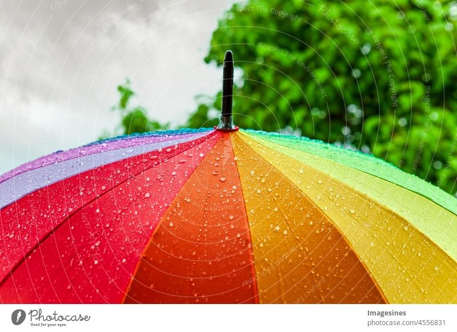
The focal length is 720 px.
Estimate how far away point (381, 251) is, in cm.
60.8
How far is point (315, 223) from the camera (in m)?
0.602
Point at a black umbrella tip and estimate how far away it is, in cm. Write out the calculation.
Location: (227, 94)
Endpoints: (226, 130), (228, 49)
Size in the image = √((228 − 226)² + (130 − 49)²) = 81 px
True size ≈ 7.5 cm
Distance = focal length × true size / size in the image = 720 × 7.5 / 81 = 66.7 cm
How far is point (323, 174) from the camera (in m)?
0.661
